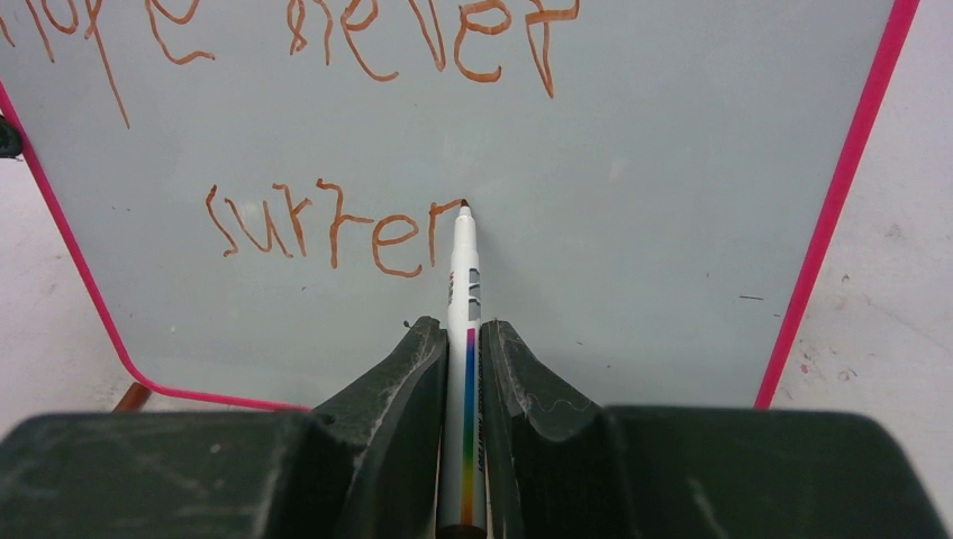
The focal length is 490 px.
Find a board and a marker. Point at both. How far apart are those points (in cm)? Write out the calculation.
Board: pixel (266, 137), depth ≈ 20.4 cm
Marker: pixel (461, 494), depth ≈ 9.4 cm
Difference across the image ≈ 13.0 cm
Depth difference = 20.4 - 9.4 = 11.0 cm
Distance = sqrt(difference across the image^2 + depth difference^2) = sqrt(13.0^2 + 11.0^2) = 17.0 cm
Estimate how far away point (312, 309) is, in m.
0.245
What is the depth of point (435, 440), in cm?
10.3
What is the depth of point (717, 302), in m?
0.203
